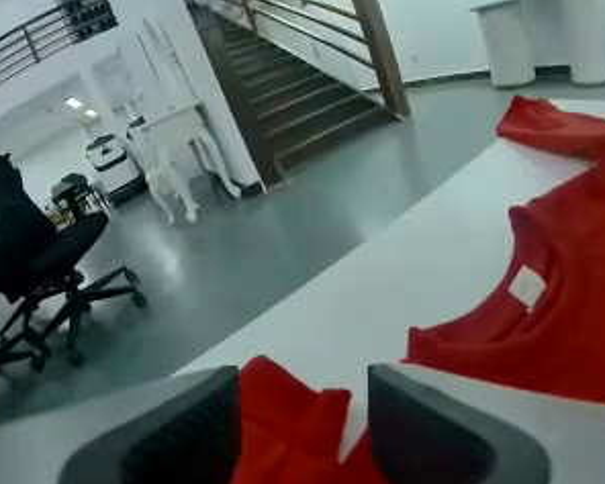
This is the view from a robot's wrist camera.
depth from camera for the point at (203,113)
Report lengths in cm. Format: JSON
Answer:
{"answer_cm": 203.4}
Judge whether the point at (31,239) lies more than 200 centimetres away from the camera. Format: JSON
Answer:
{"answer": false}
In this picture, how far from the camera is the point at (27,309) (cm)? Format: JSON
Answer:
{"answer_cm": 160.3}
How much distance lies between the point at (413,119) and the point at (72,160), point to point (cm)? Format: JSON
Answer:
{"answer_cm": 657.4}
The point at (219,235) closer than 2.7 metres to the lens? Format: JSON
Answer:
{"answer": true}
